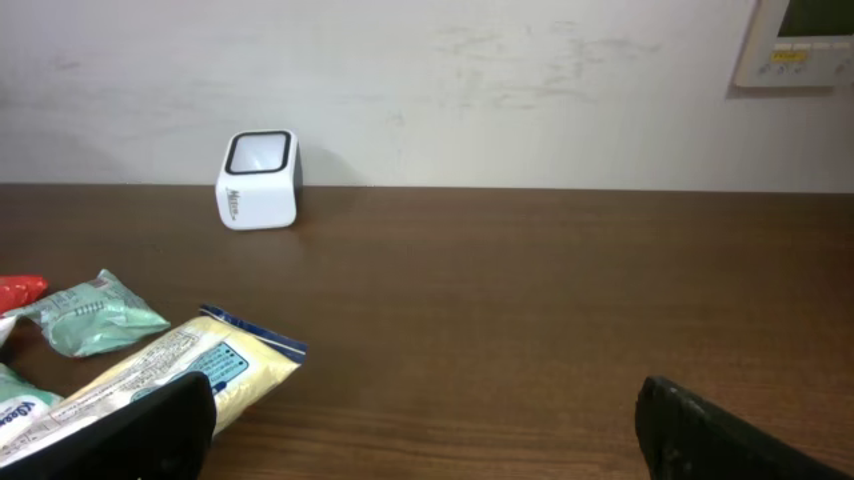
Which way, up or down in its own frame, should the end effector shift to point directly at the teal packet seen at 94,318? down
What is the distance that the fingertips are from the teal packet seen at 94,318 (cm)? 36.0 cm
